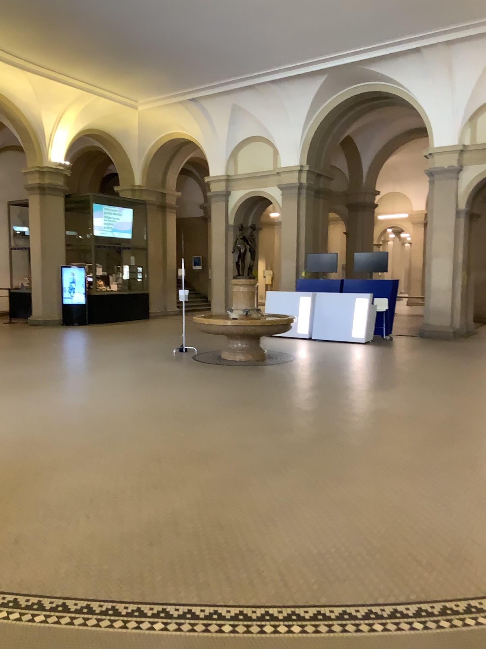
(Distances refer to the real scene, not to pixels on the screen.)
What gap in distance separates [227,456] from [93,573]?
75.1 inches

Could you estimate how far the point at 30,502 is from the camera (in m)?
3.68

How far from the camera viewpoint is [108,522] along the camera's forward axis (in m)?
3.40

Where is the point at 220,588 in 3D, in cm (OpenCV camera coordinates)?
(-11, 136, 271)

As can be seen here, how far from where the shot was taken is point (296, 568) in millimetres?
2898

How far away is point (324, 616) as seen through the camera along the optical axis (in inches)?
97.7

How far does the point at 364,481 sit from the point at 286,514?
849 millimetres

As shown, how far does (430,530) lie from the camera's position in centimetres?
334

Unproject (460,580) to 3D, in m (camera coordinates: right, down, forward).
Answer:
(1.13, 1.36, 2.78)

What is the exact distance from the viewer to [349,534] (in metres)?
3.27

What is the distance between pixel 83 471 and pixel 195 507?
110 centimetres

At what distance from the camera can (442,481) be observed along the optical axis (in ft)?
13.4

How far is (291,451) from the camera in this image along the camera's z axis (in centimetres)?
475

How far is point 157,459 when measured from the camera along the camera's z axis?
453 cm

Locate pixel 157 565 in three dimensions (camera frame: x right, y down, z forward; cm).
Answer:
(-46, 134, 292)
